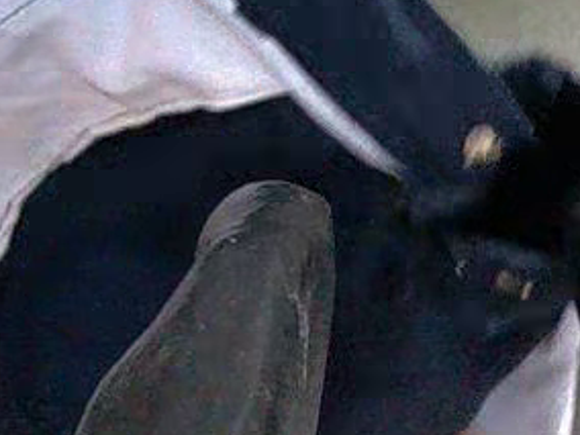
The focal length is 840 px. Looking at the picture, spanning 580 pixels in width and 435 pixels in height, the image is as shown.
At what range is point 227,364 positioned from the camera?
6.5 centimetres

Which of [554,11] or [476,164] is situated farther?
[554,11]

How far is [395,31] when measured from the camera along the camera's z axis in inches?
7.99

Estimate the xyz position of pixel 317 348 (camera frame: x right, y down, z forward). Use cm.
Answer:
(0.3, 1.2, 7.7)

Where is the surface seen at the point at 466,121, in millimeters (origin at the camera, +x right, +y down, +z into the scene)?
(45, -24, 207)

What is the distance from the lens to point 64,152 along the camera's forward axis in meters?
0.265

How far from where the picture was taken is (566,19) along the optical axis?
30.17 inches

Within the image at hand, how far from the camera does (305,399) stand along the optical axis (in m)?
0.071

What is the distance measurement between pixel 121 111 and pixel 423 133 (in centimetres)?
8.8

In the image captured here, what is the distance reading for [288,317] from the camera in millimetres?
71

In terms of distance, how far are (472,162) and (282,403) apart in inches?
6.09

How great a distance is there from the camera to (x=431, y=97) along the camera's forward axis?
20.7cm

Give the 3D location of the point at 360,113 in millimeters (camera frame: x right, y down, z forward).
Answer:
(18, -27, 211)

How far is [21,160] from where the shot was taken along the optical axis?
272 millimetres

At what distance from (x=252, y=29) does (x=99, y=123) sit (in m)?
0.066

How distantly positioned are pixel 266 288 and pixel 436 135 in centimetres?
14.5

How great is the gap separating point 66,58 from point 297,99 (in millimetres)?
65

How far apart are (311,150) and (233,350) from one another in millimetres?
160

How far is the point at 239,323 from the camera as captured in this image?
2.69 inches

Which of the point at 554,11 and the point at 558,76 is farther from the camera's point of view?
the point at 554,11
